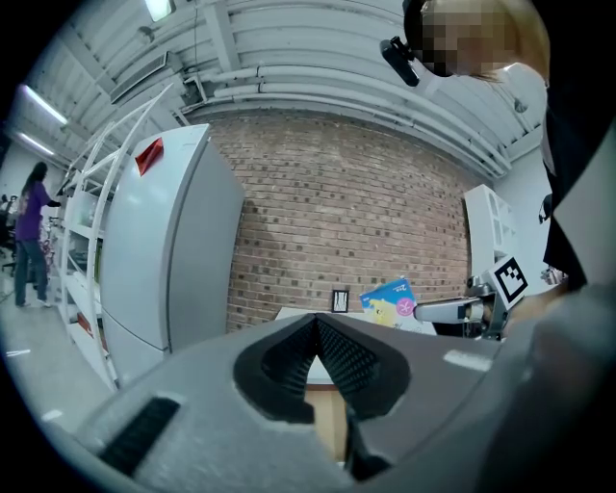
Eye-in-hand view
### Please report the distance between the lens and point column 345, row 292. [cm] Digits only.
92.5

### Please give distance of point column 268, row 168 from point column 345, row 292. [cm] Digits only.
107.0

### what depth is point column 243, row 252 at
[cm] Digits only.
93.1

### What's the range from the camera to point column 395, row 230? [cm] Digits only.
102.0

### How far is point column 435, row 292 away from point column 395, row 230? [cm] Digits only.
66.1

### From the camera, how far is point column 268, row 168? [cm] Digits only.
102.3

